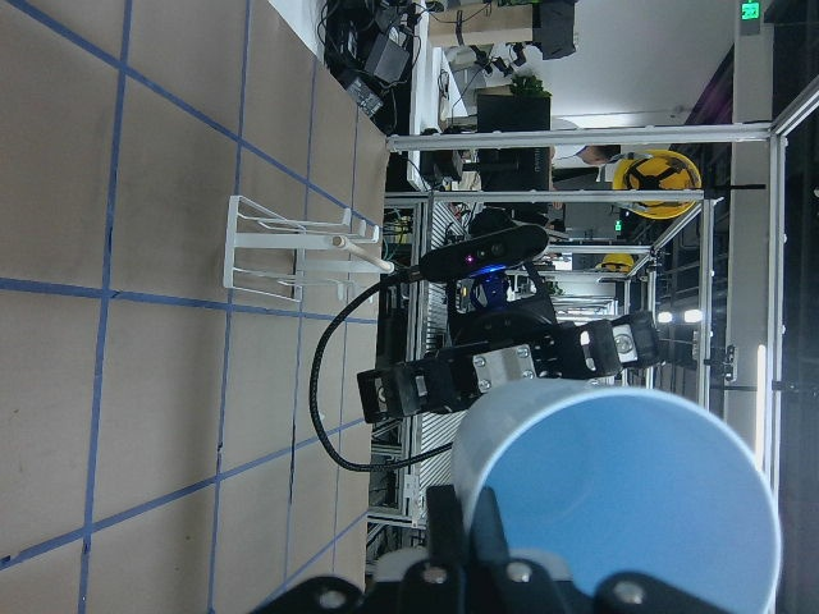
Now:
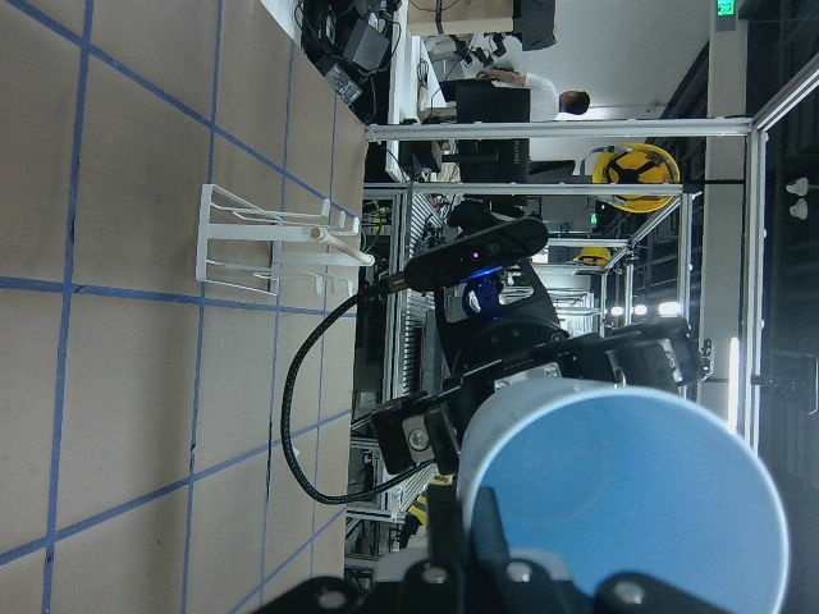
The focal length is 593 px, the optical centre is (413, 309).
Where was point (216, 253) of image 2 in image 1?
[243, 261]
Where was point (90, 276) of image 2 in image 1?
[126, 283]
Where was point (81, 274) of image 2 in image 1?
[117, 281]
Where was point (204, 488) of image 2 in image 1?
[230, 486]
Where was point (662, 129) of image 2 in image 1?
[681, 136]
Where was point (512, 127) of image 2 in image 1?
[532, 135]
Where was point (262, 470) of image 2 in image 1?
[286, 471]
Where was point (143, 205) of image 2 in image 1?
[175, 216]
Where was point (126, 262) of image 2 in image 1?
[158, 270]
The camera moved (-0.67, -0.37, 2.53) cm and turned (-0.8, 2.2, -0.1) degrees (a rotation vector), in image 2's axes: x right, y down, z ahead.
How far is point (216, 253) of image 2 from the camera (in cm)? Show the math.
Same point in image 1: (243, 261)
Lens distortion: small
Corrected for the turn = (243, 261) rotated by (0.8, -2.2, 0.1) degrees = (218, 252)
Disparity in x = 218 − 216 = 2 px, too small to triangulate
Depth by eye ≈ 83.4 cm
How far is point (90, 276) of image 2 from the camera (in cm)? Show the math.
Same point in image 1: (126, 283)
Lens distortion: small
Corrected for the turn = (126, 283) rotated by (0.8, -2.2, 0.1) degrees = (97, 274)
Disparity in x = 97 − 90 = 7 px, too small to triangulate
Depth by eye ≈ 59.9 cm
